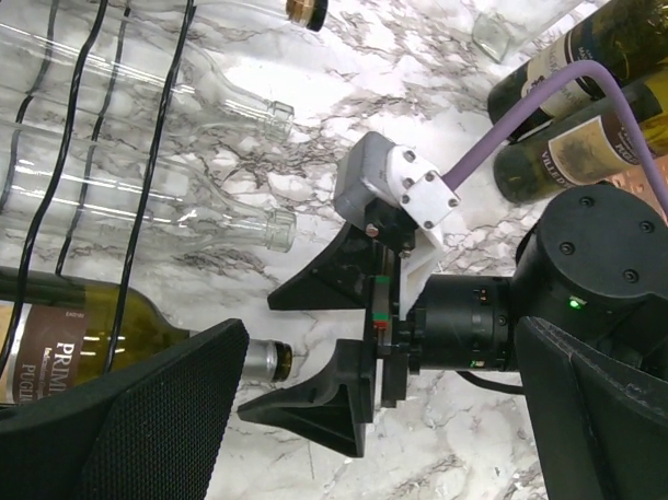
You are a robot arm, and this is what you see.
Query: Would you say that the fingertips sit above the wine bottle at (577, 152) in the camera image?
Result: no
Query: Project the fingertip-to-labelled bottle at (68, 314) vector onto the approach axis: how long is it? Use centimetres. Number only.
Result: 6.2
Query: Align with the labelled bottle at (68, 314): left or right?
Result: left
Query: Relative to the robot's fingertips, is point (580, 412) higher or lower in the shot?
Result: lower
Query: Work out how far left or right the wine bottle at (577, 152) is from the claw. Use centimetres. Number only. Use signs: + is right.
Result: 17.0
